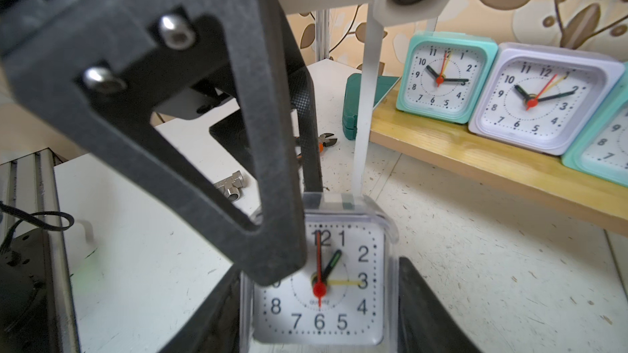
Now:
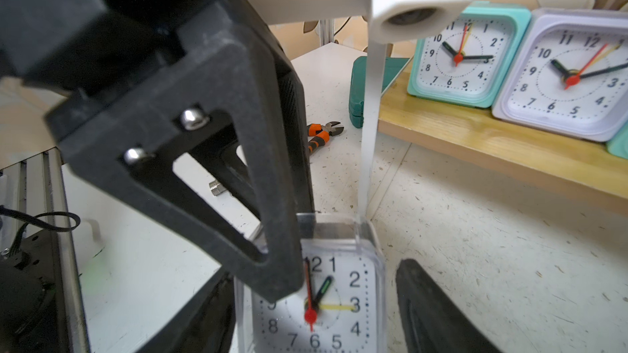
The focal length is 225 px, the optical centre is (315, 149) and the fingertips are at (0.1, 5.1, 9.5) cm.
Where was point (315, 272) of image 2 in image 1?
[324, 246]
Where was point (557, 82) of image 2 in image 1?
[520, 104]
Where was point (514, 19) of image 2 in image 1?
[484, 50]
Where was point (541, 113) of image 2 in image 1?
[508, 130]
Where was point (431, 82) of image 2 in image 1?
[416, 99]
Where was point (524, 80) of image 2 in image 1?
[494, 101]
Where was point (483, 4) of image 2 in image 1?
[460, 35]
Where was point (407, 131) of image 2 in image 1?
[395, 141]
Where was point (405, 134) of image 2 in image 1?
[394, 144]
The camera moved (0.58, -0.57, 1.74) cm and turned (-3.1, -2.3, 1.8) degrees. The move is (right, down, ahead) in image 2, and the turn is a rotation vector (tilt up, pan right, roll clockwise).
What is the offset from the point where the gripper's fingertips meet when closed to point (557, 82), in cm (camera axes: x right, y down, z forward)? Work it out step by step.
Match in image 1: (520, 104)
Lens distortion: small
Without the rotation = (520, 104) rotated by (3.1, 2.3, -1.8) degrees = (538, 82)
Parallax in x = 538 - 557 = -19 px
Pixels from centre = 538 - 315 = 223 px
Depth = (focal length * move right - pixels from centre * move ahead) / parallax = (225 * 0.58 - 223 * 1.74) / (-19) = (130.5 - 388.02) / (-19) = -257.52 / (-19) = 13.6 cm
Right of the camera: about 14.7 cm
Down from the camera: about -3.8 cm
From the fingertips = (right, down, depth) - fingertips = (14.7, -3.8, 13.6) - (0.1, 5.1, 9.5) = (14.6, -8.9, 4.1) cm
Is that point where the fingertips would close? no
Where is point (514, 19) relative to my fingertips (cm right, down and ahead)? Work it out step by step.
Match in image 1: (484, 50)
Lens distortion: small
Without the rotation = (484, 50) rotated by (3.1, 2.3, -1.8) degrees = (500, 26)
Parallax in x = 500 - 514 = -14 px
Pixels from centre = 500 - 315 = 185 px
Depth = (focal length * move right - pixels from centre * move ahead) / parallax = (225 * 0.58 - 185 * 1.74) / (-14) = (130.5 - 321.9) / (-14) = -191.4 / (-14) = 13.7 cm
Right of the camera: about 12.2 cm
Down from the camera: about -7.4 cm
From the fingertips = (right, down, depth) - fingertips = (12.2, -7.4, 13.7) - (0.1, 5.1, 9.5) = (12.1, -12.5, 4.2) cm
Is that point where the fingertips would close? no
